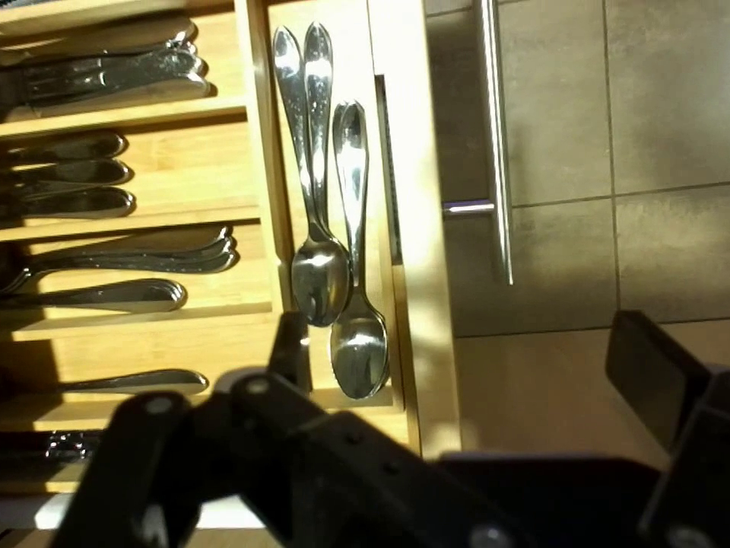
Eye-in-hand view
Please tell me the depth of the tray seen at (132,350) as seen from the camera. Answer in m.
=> Estimated at 0.358 m.
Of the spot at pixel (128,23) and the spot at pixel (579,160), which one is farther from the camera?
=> That's the spot at pixel (579,160).
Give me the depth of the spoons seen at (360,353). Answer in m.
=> Close to 0.314 m.
